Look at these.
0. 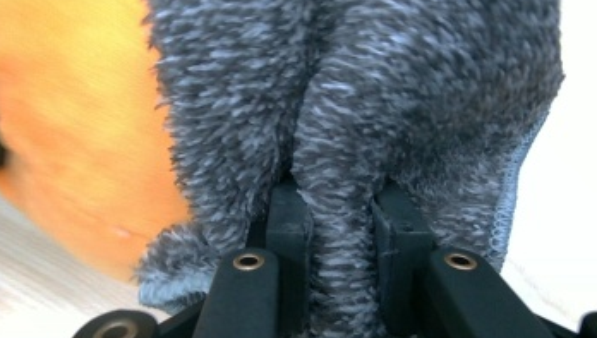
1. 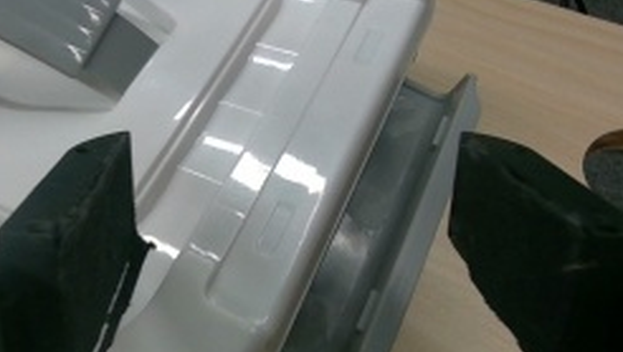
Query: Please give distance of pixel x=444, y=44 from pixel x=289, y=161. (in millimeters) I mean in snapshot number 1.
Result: approx 202 mm
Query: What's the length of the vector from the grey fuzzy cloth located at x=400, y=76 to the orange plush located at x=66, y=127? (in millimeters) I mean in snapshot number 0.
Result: Estimated: 91 mm.
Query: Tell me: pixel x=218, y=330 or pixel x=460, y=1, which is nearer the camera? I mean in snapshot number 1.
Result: It's pixel x=218, y=330.
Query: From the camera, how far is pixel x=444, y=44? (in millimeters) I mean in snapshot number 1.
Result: It's roughly 303 mm from the lens.
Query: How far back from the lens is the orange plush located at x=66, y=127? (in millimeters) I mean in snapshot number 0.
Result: About 104 mm.
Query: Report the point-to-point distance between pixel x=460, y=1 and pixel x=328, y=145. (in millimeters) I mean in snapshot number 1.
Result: Somewhere around 224 mm.
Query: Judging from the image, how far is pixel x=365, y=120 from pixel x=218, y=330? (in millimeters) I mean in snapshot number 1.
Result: Looks like 59 mm.
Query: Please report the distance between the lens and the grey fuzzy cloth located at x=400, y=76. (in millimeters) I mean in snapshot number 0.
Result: Roughly 80 mm.
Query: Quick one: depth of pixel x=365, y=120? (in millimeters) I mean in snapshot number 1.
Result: I'd say 133 mm.
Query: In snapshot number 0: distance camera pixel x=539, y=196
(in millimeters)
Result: Close to 191 mm.
